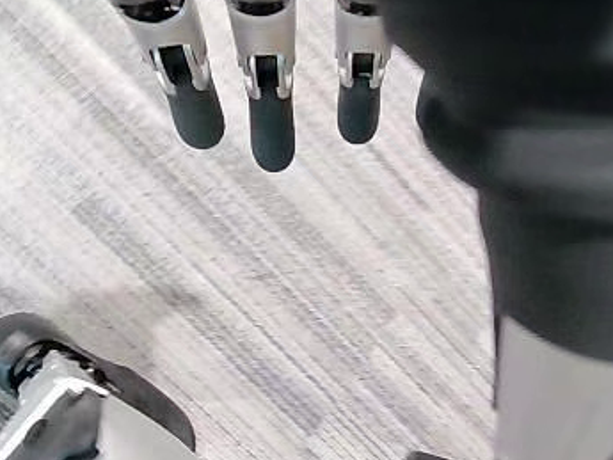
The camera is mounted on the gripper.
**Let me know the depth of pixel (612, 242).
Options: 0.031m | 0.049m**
0.049m

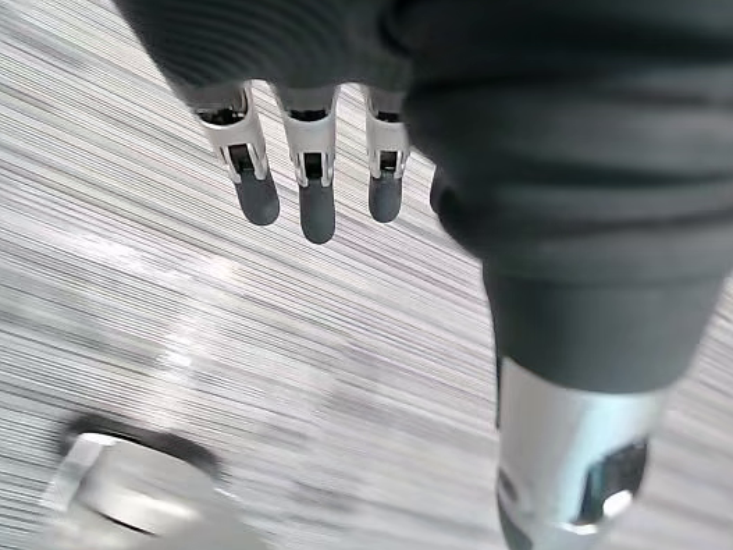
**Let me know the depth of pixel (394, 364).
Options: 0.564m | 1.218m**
0.564m

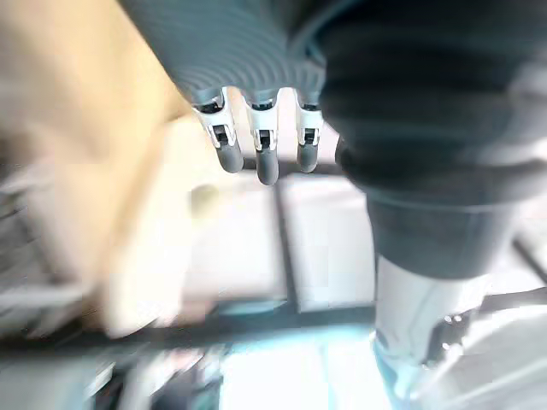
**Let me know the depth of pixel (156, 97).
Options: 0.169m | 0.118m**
0.169m

